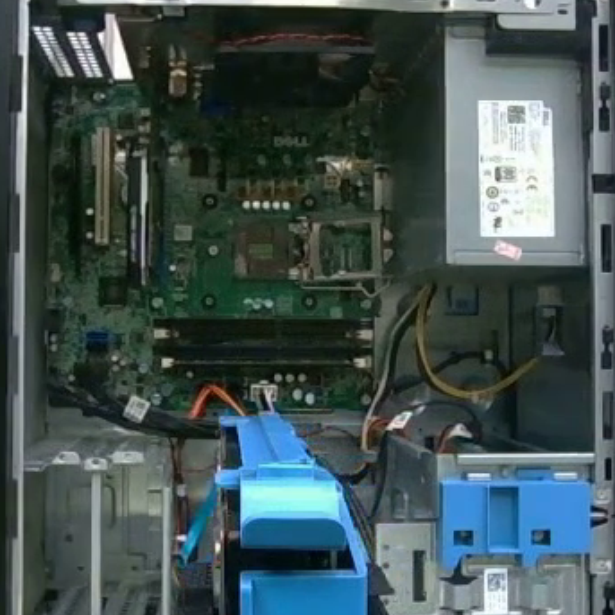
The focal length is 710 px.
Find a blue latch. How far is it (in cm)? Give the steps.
Location: (528, 517)
Opposite edges: (442, 524), (589, 515)
Span in pixels = sqrt((589 - 442)^2 + (524 - 515)^2) = 147 px
Real span ≈ 8.1 cm
Depth = focal length * real span / span in pixels = 710 * 8.1 / 147 = 39.1 cm
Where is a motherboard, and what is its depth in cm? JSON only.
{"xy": [221, 239], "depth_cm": 53.4}
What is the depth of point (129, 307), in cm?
53.0
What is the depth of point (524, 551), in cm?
38.0
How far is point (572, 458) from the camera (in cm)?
38.6
